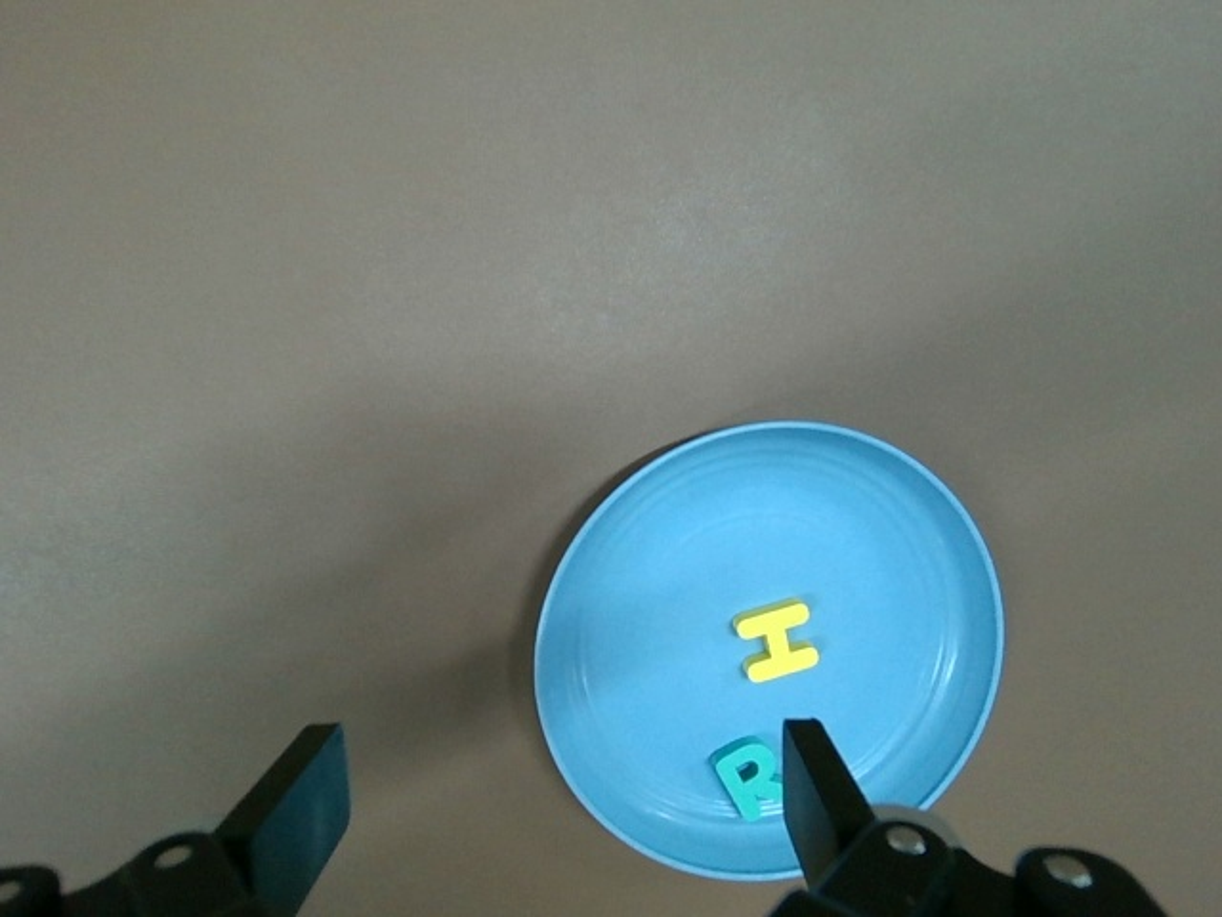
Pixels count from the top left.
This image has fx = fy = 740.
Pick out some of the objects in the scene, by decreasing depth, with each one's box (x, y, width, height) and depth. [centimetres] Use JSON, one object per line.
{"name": "teal letter R", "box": [710, 737, 73, 84], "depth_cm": 32.7}
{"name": "blue plate", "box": [535, 422, 467, 459], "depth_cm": 31.6}
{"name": "yellow letter I", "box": [733, 600, 86, 84], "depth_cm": 31.5}

